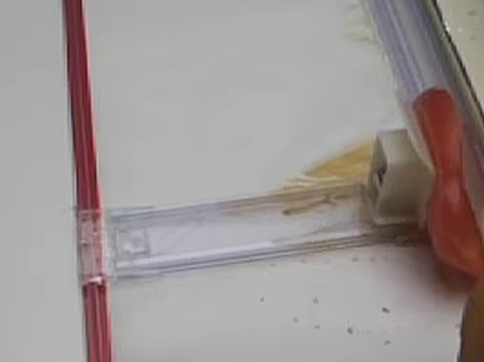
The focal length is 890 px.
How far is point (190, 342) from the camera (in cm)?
35.2
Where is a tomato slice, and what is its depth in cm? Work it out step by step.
Pixel: (452, 224)
Opposite edges: (427, 90), (465, 273)
Span in pixels = sqrt((465 - 427)**2 + (273 - 90)**2) = 187 px
Real span ~ 7.3 cm
Distance from the camera = focal length * real span / span in pixels = 890 * 7.3 / 187 = 34.7 cm
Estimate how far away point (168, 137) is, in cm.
40.8
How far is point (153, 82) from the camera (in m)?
0.426
